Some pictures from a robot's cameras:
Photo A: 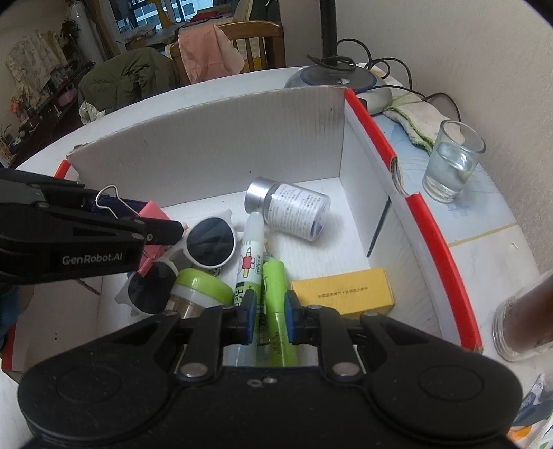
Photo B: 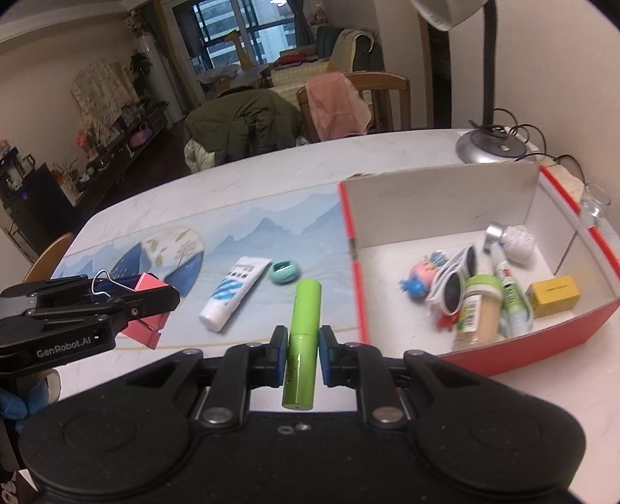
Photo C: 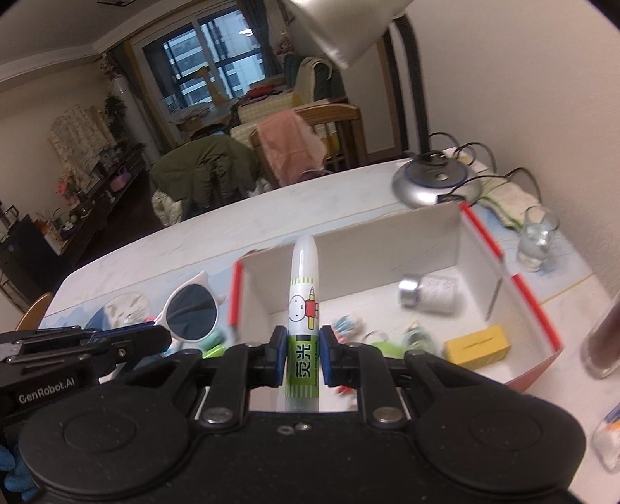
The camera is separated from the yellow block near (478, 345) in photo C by 25 cm.
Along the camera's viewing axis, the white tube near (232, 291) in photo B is 36 cm out.
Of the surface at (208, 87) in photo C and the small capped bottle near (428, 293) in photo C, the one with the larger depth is the surface at (208, 87) in photo C.
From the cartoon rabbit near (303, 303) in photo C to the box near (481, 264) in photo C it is 25 cm.
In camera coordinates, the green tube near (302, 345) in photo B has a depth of 13 cm.
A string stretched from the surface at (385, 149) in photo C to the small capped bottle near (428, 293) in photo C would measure 214 cm.
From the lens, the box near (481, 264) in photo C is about 29 cm away.
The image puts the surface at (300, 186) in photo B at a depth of 53 cm.
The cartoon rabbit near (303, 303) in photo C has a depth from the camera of 14 cm.
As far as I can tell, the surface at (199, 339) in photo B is 35 cm from the camera.
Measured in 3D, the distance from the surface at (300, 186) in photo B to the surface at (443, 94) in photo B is 309 cm.
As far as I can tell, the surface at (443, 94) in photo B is 254 cm from the camera.
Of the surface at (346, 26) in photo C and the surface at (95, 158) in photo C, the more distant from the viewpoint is the surface at (95, 158) in photo C.
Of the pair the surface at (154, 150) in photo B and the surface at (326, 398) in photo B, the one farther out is the surface at (154, 150) in photo B.
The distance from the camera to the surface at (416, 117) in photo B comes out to 196 cm.
